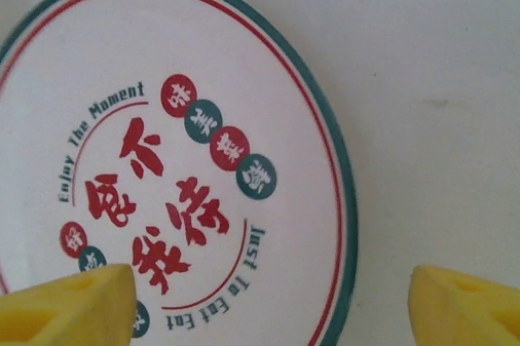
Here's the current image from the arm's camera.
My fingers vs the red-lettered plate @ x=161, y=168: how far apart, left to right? About 44 mm left.
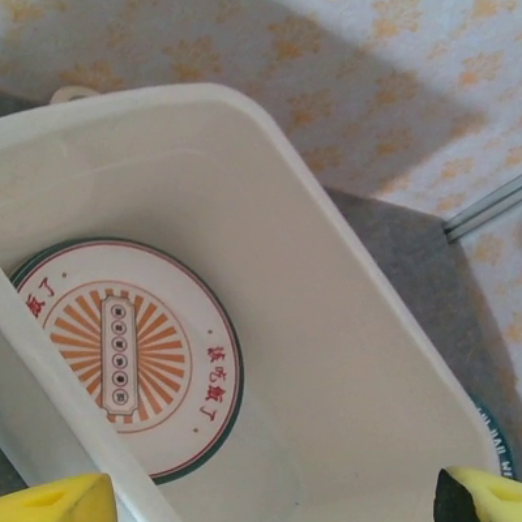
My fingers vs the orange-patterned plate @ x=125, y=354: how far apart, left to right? About 107 mm left.
